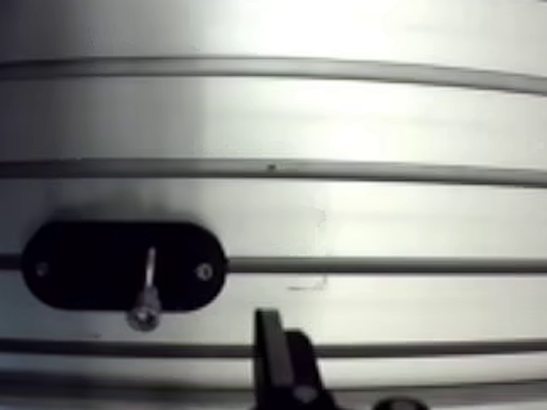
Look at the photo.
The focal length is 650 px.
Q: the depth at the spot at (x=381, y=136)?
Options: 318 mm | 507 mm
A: 318 mm
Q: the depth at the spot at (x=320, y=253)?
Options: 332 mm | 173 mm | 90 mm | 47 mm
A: 332 mm
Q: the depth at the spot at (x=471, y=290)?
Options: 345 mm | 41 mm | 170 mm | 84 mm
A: 345 mm
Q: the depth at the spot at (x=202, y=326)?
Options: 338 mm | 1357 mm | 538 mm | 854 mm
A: 338 mm
